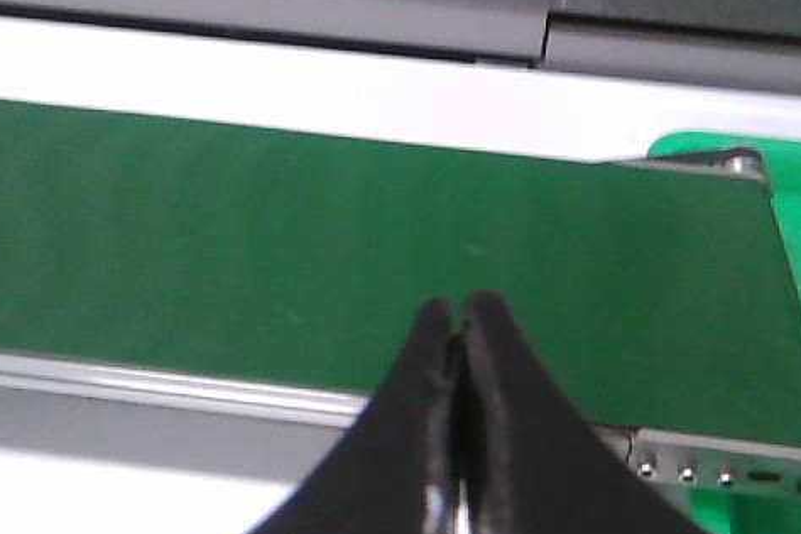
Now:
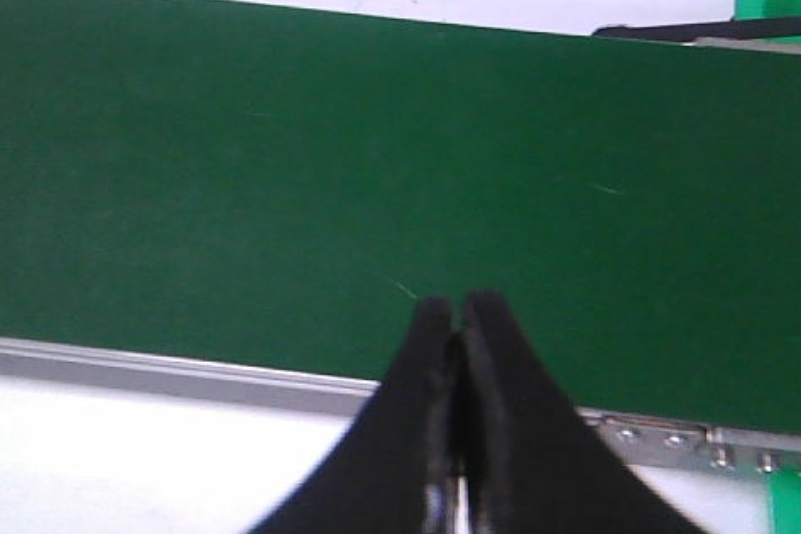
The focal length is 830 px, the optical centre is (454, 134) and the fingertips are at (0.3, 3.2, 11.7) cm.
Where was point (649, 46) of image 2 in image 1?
[577, 163]
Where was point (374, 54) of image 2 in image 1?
[340, 160]
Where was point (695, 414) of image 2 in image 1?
[624, 418]
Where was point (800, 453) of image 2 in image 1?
[715, 453]
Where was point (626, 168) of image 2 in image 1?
[559, 243]
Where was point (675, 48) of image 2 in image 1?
[596, 164]
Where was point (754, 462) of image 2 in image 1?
[675, 468]
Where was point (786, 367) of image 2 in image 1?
[699, 384]
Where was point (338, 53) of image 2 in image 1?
[309, 158]
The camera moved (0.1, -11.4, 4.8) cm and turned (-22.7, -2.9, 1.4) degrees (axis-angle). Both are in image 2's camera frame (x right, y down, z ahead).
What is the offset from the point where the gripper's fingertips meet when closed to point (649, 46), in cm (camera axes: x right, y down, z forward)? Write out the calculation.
Match in image 1: (577, 163)
Lens distortion: small
Without the rotation = (577, 163) rotated by (22.7, 2.9, -1.4) degrees = (627, -185)
Shift in y = -185 − 46 = -231 px
Pixels from centre = -185 − 134 = -319 px
Depth = (focal length × move down − pixels from centre × move ahead) / shift = (830 × (-11.4) − (-319) × 4.8) / (-231) = (-9462 − (-1531.2)) / (-231) = -7930.8 / (-231) = 34.3 cm
Right of the camera = (x − centre x) × depth / focal length = (649 − 454) × 34.3 / 830 = 8.1 cm
Down from the camera = (y − centre y) × depth / focal length = (46 − 134) × 34.3 / 830 = -3.6 cm
Offset = (right, down, depth) − fingertips = (8.1, -3.6, 34.3) − (0.3, 3.2, 11.7) = (7.8, -6.8, 22.6) cm
Would closing now pinch that exact spot? no
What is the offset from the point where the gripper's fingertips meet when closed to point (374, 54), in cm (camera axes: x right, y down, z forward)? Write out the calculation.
Match in image 1: (340, 160)
Lens distortion: small
Without the rotation = (340, 160) rotated by (22.7, 2.9, -1.4) degrees = (373, -180)
Shift in y = -180 − 54 = -234 px
Pixels from centre = -180 − 134 = -314 px
Depth = (focal length × move down − pixels from centre × move ahead) / shift = (830 × (-11.4) − (-314) × 4.8) / (-234) = (-9462 − (-1507.2)) / (-234) = -7954.8 / (-234) = 34.0 cm
Right of the camera = (x − centre x) × depth / focal length = (374 − 454) × 34.0 / 830 = -3.3 cm
Down from the camera = (y − centre y) × depth / focal length = (54 − 134) × 34.0 / 830 = -3.3 cm
Offset = (right, down, depth) − fingertips = (-3.3, -3.3, 34.0) − (0.3, 3.2, 11.7) = (-3.6, -6.5, 22.3) cm
Would closing now pinch that exact spot? no
